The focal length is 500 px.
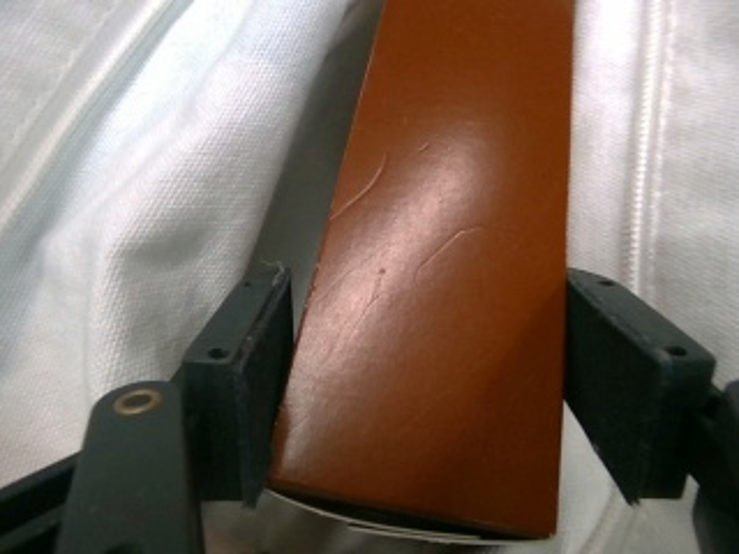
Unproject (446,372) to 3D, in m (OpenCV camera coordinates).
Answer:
(0.013, 0.016, 0.086)

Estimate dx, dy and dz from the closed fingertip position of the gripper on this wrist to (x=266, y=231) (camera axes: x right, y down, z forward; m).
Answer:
(-0.043, -0.022, 0.048)

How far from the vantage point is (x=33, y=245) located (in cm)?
16.6

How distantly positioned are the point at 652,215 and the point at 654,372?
0.286ft

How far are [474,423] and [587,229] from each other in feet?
0.29

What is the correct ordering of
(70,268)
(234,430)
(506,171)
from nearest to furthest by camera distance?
(234,430), (506,171), (70,268)

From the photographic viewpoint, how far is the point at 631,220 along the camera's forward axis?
0.14m

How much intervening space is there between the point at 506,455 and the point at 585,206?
97mm

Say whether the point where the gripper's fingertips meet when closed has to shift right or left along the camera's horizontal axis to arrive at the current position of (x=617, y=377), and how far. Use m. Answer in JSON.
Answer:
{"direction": "right", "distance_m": 0.029}

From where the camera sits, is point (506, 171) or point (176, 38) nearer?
point (506, 171)

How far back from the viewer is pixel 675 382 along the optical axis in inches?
2.71

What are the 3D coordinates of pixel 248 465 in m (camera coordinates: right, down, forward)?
(-0.018, 0.028, 0.073)

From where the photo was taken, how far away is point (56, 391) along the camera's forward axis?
0.453ft

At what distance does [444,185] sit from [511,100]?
0.102 ft

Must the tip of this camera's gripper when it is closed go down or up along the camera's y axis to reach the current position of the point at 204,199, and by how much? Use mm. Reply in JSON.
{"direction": "up", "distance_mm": 26}

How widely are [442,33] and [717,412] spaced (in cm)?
10.2

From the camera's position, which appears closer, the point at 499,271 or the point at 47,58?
the point at 499,271

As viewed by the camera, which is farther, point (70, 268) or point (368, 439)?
point (70, 268)

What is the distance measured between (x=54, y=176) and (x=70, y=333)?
0.06 meters

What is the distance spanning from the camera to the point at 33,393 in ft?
0.46

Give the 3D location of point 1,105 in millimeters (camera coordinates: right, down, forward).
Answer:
(-136, -63, 184)

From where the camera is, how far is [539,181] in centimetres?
10.1

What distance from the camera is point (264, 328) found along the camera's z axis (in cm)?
8.0

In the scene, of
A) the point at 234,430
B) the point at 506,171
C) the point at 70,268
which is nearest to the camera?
the point at 234,430

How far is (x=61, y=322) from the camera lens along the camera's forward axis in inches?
5.83

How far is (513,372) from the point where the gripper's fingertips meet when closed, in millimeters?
32

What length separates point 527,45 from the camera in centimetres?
12.3
